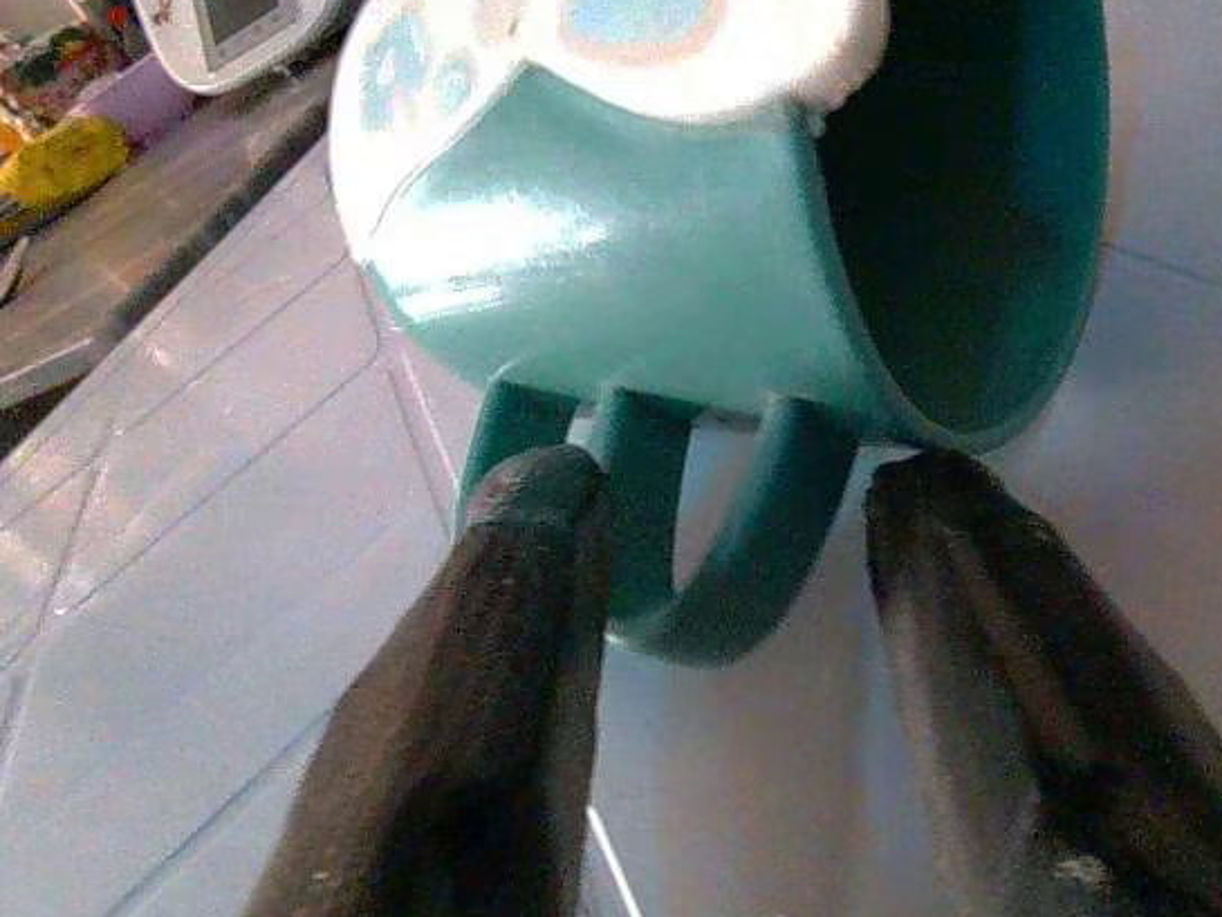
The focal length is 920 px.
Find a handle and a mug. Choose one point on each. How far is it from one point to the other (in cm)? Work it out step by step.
Handle: pixel (709, 622), depth ≈ 10.0 cm
Mug: pixel (631, 241), depth ≈ 9.9 cm
Difference in the image plane ≈ 4.2 cm
Depth difference = 10.0 - 9.9 = 0.1 cm
Distance = √(difference in the image plane² + depth difference²) = √(4.2² + 0.1²) = 4.2 cm
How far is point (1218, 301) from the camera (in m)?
0.117
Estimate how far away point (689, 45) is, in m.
0.088
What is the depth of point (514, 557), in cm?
7.6
